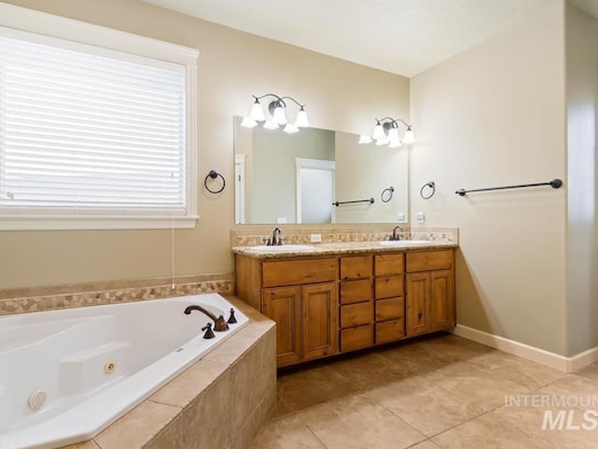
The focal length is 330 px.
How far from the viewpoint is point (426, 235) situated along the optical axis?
3263 mm

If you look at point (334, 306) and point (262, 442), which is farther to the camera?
point (334, 306)

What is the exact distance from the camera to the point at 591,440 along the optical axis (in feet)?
5.25

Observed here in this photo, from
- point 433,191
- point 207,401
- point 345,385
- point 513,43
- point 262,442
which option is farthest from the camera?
point 433,191

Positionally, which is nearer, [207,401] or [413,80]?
[207,401]

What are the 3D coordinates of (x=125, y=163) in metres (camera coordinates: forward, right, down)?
(2.12, -1.17, -0.41)

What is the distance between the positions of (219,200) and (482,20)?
7.83ft

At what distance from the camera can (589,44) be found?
2.44 m

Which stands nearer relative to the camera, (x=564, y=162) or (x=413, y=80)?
(x=564, y=162)

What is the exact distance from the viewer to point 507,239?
103 inches

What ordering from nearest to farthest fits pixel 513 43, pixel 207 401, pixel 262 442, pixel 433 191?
pixel 207 401, pixel 262 442, pixel 513 43, pixel 433 191

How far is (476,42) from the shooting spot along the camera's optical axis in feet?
9.10

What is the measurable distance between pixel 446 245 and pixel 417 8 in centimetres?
185

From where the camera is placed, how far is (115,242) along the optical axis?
2.09 meters

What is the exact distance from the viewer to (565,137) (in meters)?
2.29

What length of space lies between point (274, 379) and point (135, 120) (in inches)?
73.8

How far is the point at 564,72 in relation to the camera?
7.52ft

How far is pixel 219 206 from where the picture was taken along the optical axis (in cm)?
243

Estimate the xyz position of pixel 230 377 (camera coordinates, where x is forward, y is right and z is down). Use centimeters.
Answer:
(130, -28, 62)

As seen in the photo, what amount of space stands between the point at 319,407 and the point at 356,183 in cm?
197

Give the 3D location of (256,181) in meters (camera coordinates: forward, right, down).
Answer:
(2.56, -0.34, -0.34)

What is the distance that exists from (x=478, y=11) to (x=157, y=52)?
7.51ft

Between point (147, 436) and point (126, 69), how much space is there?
2.18m
